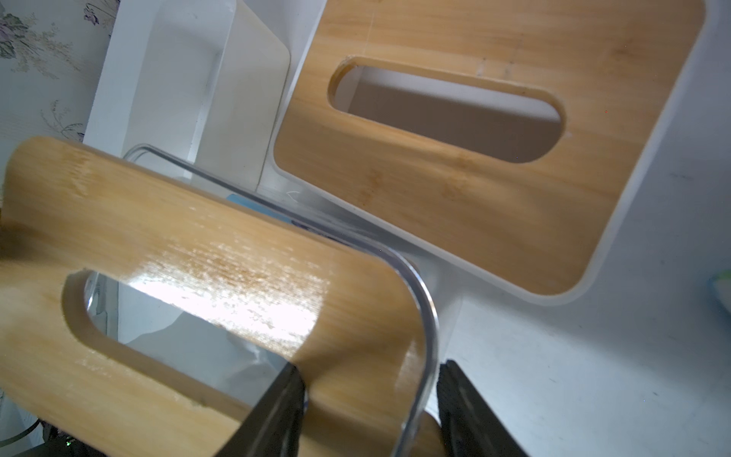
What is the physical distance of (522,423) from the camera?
0.462ft

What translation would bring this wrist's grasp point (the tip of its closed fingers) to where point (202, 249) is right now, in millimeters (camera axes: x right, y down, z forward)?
(-62, -43, 0)

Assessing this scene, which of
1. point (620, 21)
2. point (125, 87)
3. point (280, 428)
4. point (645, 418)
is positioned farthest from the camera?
point (125, 87)

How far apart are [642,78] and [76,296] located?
0.774ft

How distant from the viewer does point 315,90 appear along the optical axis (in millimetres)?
154

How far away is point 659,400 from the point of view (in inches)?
4.71

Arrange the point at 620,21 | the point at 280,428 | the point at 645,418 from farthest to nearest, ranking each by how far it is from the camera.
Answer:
the point at 645,418, the point at 620,21, the point at 280,428

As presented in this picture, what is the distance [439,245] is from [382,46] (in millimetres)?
103

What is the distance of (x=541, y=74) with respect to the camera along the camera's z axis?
0.343 ft

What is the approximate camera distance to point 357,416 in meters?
0.084

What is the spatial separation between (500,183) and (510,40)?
5.9cm

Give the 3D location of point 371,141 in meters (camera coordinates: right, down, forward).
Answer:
(0.002, -0.042, 0.134)

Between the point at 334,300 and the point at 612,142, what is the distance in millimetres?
113

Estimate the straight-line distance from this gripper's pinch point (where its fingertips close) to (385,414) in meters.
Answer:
0.015

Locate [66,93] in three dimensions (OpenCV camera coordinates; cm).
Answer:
(-51.5, -21.4, 43.7)

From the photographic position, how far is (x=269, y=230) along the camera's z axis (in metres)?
0.090

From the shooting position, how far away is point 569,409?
13.3 centimetres

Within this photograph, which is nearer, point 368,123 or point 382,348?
point 382,348

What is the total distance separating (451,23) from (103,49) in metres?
0.651

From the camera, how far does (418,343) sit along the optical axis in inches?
3.24

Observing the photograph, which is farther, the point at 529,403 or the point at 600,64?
the point at 529,403

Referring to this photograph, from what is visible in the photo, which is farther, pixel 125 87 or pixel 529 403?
pixel 125 87

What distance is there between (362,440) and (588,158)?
123 millimetres

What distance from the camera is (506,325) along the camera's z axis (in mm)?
149

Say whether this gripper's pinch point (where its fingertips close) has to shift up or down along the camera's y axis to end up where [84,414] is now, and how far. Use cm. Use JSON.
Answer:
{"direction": "down", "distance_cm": 2.1}

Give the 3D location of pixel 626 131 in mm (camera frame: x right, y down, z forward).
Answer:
(93, -32, 91)

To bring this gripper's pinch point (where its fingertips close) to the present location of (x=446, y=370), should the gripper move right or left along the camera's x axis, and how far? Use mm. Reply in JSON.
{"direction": "right", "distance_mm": 27}
